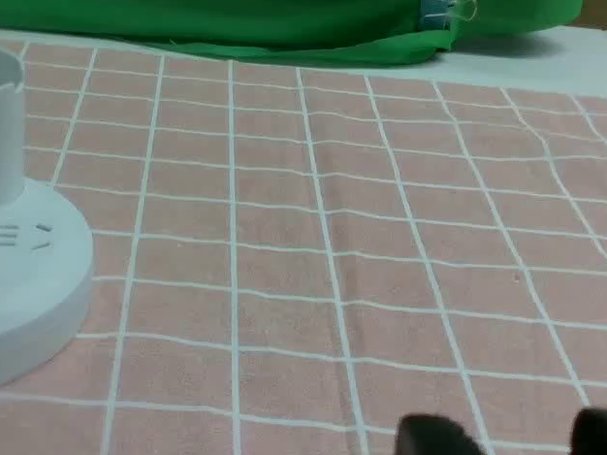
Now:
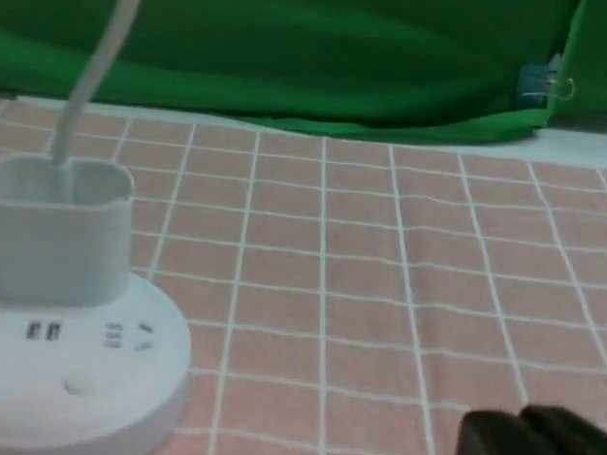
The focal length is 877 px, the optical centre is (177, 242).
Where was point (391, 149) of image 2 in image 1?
[298, 71]
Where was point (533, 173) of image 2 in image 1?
[439, 91]
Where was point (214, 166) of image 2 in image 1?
[117, 86]
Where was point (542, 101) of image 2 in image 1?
[445, 22]
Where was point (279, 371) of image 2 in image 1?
[189, 275]
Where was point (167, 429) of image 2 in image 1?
[70, 332]
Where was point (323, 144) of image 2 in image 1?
[229, 66]
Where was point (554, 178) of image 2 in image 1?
[459, 95]
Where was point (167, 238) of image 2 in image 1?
[68, 153]
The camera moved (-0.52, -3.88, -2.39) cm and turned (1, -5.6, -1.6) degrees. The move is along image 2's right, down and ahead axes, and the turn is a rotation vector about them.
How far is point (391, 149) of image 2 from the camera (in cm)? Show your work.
Same point in image 1: (298, 71)
Lens distortion: small
Without the rotation = (298, 71) rotated by (-1, 5.6, 1.6) degrees = (391, 88)
Parallax in y = 88 − 149 = -61 px
Pixels from centre = 88 − 242 = -154 px
Depth = (focal length × move down − pixels from centre × move ahead) / parallax = (877 × (-3.88) − (-154) × (-2.39)) / (-61) = (-3402.76 − 368.06) / (-61) = -3770.82 / (-61) = 61.8 cm
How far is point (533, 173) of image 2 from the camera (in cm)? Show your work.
Same point in image 1: (439, 91)
Lens distortion: small
Without the rotation = (439, 91) rotated by (-1, 5.6, 1.6) degrees = (539, 111)
Parallax in y = 111 − 173 = -62 px
Pixels from centre = 111 − 242 = -131 px
Depth = (focal length × move down − pixels from centre × move ahead) / parallax = (877 × (-3.88) − (-131) × (-2.39)) / (-62) = (-3402.76 − 313.09) / (-62) = -3715.85 / (-62) = 59.9 cm
